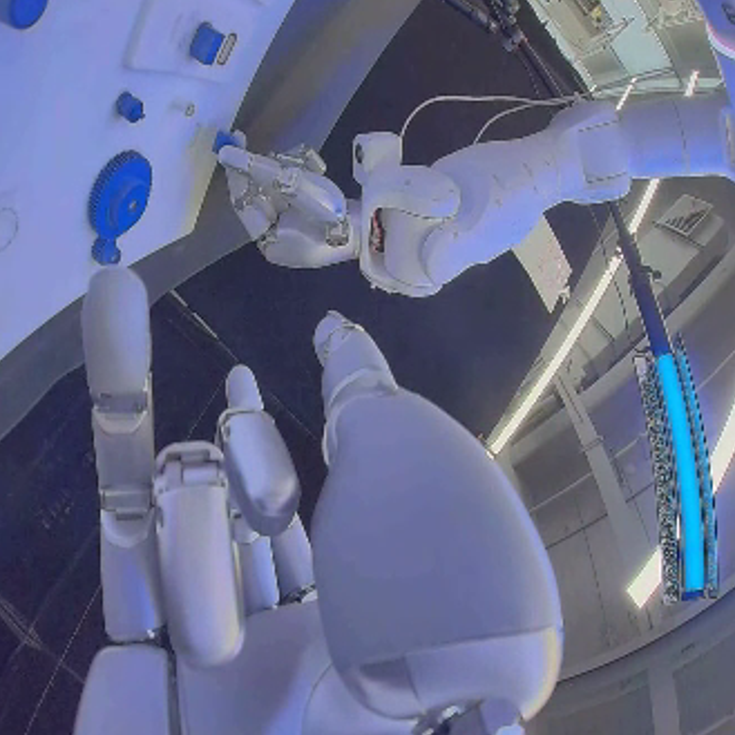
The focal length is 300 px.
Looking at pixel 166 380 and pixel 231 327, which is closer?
pixel 166 380

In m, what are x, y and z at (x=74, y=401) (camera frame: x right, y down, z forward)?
(-0.762, 0.041, 0.550)

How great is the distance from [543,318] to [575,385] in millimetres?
2457

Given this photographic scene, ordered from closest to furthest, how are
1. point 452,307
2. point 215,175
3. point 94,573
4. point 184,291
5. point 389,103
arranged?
point 215,175, point 94,573, point 389,103, point 184,291, point 452,307

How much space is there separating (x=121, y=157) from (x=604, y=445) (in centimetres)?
293.1

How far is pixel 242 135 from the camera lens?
11.65 inches

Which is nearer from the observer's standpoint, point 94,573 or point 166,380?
point 94,573

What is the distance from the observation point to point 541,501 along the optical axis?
2655mm

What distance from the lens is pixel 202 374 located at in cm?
83.3

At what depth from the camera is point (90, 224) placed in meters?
0.162

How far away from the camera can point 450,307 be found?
3.584ft

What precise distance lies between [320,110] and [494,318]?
88.7 cm

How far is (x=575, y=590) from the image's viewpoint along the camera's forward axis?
2.110 meters

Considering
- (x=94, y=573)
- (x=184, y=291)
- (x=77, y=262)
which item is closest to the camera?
(x=77, y=262)

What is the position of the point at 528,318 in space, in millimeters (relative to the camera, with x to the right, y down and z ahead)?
(661, -175, 1159)

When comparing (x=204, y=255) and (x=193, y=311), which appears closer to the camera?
(x=204, y=255)

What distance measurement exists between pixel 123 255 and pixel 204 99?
0.469 ft

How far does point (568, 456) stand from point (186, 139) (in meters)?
3.364

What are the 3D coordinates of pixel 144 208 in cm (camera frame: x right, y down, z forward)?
(-17.8, -11.2, 19.5)

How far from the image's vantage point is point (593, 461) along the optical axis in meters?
2.028

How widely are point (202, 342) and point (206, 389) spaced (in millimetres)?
136

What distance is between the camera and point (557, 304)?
1.189 metres

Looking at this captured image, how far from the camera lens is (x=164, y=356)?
2.488 feet
